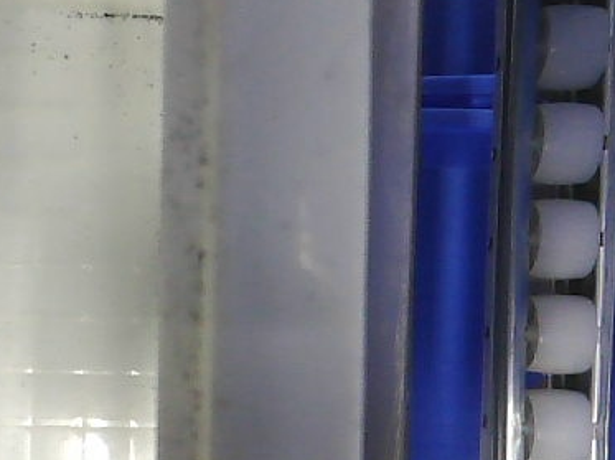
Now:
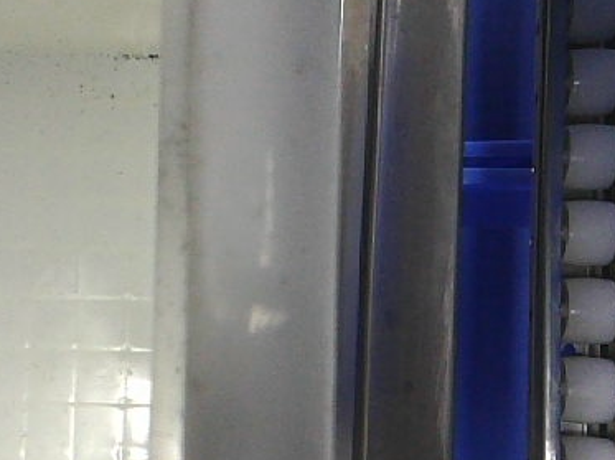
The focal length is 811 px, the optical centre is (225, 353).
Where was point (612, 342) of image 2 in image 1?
[585, 368]
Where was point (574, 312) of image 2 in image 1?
[543, 334]
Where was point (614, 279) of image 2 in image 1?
[589, 293]
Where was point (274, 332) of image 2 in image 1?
moved
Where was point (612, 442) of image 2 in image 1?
out of view
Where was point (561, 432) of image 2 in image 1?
out of view
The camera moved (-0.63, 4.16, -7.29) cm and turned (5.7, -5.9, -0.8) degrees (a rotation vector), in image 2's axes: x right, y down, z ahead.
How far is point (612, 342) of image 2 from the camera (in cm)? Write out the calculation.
Match in image 1: (585, 368)
Lens distortion: small
Corrected for the turn = (585, 368) rotated by (-5.7, 5.9, 0.8) degrees = (693, 458)
Shift in y = 458 - 342 = 116 px
Pixels from centre = 458 - 353 = 105 px
Depth = (focal length · move down - pixels from centre · move ahead) / shift = (811 · 4.16 - 105 · (-7.29)) / 116 = (3373.76 - (-765.45)) / 116 = 4139.21 / 116 = 35.7 cm
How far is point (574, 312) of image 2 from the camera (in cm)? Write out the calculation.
Match in image 1: (543, 334)
Lens distortion: small
Corrected for the turn = (543, 334) rotated by (-5.7, 5.9, 0.8) degrees = (645, 421)
Shift in y = 421 - 312 = 109 px
Pixels from centre = 421 - 353 = 68 px
Depth = (focal length · move down - pixels from centre · move ahead) / shift = (811 · 4.16 - 68 · (-7.29)) / 109 = (3373.76 - (-495.72)) / 109 = 3869.48 / 109 = 35.5 cm
